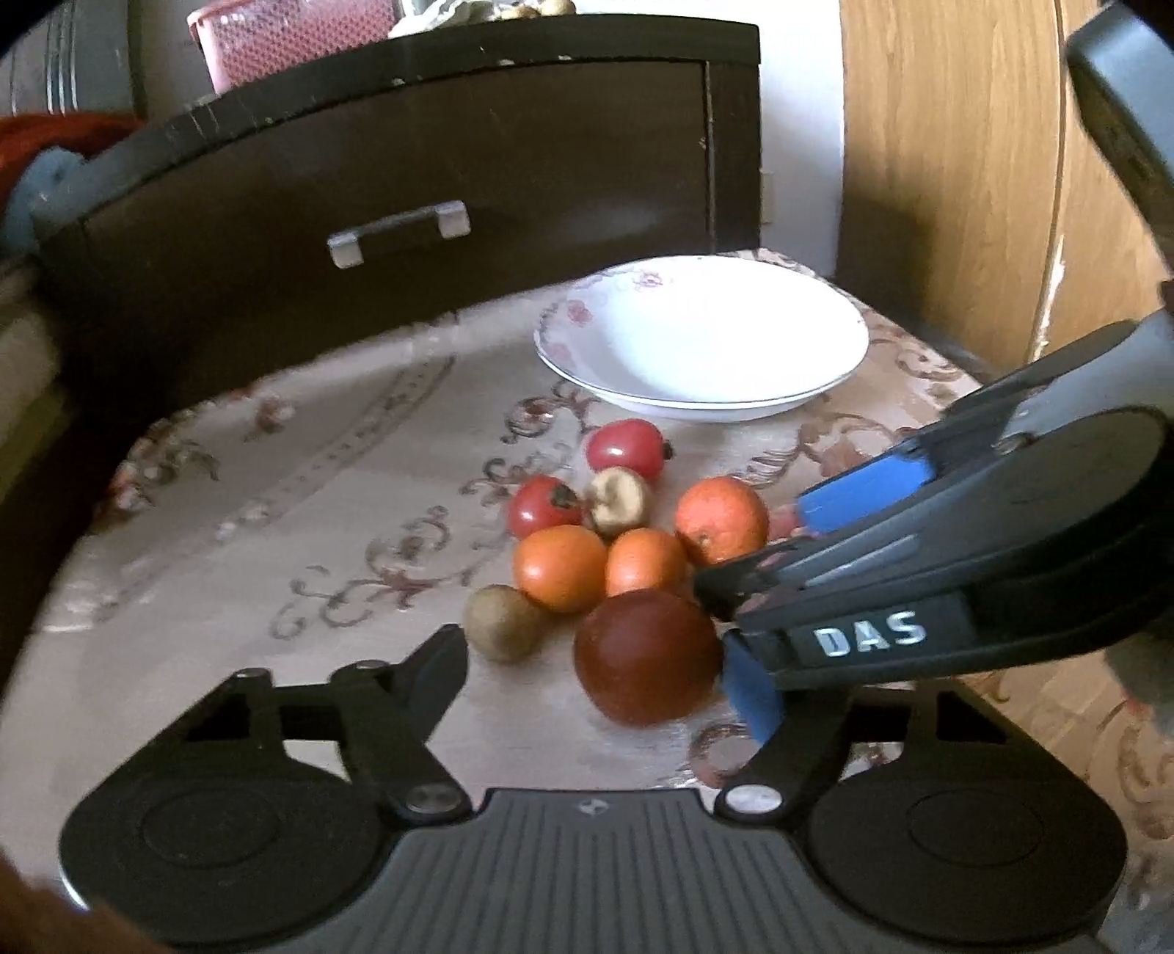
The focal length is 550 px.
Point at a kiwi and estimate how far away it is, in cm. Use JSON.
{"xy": [505, 622], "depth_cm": 16.5}
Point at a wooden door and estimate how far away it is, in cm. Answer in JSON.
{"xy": [976, 169], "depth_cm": 46.7}
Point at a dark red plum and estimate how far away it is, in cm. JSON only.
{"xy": [646, 655], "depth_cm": 13.6}
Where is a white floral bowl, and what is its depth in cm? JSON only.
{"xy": [705, 338], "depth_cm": 29.9}
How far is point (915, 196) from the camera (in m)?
0.590
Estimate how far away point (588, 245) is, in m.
0.342
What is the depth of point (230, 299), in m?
0.279
